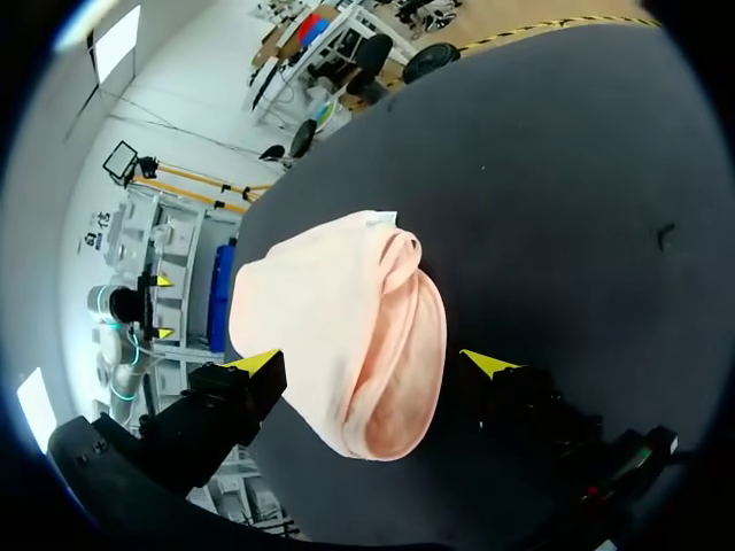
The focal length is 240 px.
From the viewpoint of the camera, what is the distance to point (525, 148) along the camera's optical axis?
114 mm

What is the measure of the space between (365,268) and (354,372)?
0.063m

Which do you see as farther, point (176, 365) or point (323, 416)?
point (176, 365)

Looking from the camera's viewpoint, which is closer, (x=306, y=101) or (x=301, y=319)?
(x=301, y=319)

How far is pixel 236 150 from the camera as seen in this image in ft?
6.197

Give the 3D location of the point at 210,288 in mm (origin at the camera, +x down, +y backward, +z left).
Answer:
(155, -1900, 1519)

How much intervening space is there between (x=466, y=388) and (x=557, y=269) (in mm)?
73

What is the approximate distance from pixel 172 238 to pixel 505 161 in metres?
2.099

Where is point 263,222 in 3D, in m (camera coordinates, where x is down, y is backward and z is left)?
(-0.114, -0.504, 0.249)

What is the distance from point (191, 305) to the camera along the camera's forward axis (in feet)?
5.780

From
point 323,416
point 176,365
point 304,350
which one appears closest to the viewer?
point 323,416

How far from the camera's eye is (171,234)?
4.574 feet

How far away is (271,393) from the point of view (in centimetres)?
9.2

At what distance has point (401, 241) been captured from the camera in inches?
5.49

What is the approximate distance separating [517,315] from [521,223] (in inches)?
1.97

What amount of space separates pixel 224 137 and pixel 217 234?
987 mm

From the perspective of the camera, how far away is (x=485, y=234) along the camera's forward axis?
13.1cm

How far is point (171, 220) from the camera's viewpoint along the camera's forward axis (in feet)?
4.564

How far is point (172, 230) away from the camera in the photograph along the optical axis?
1.401 m

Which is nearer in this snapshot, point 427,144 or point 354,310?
point 354,310

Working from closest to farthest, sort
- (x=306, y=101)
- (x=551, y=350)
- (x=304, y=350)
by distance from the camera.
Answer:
(x=551, y=350), (x=304, y=350), (x=306, y=101)

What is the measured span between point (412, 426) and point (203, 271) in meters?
2.375

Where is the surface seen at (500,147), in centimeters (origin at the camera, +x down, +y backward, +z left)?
(-8.1, -12.7, -8.3)
